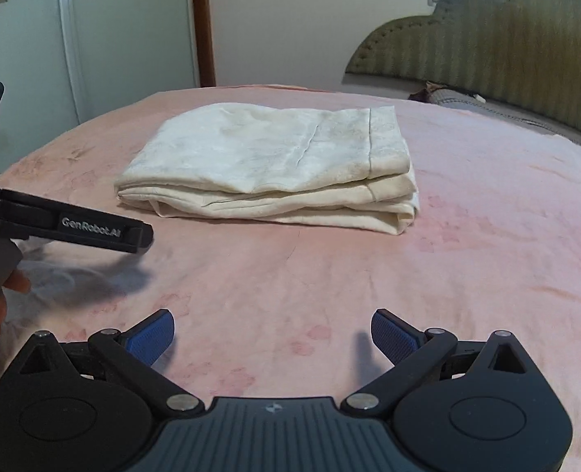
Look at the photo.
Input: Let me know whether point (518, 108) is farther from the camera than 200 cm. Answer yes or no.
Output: no
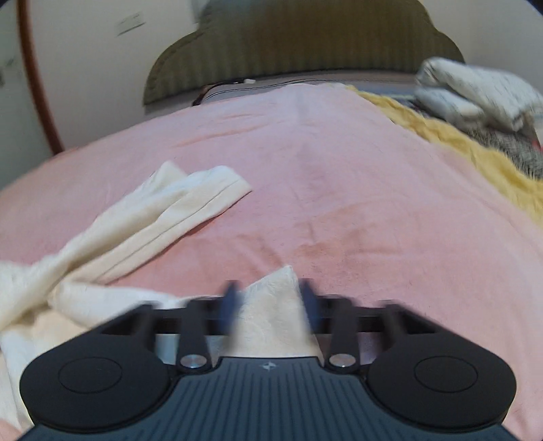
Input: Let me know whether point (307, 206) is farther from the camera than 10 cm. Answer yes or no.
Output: yes
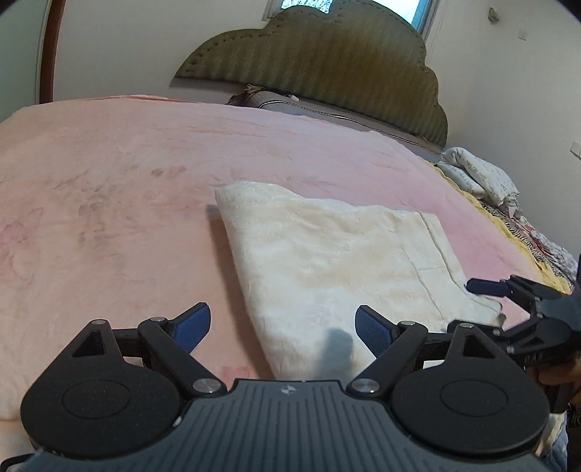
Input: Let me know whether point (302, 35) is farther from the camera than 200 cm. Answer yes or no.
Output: no
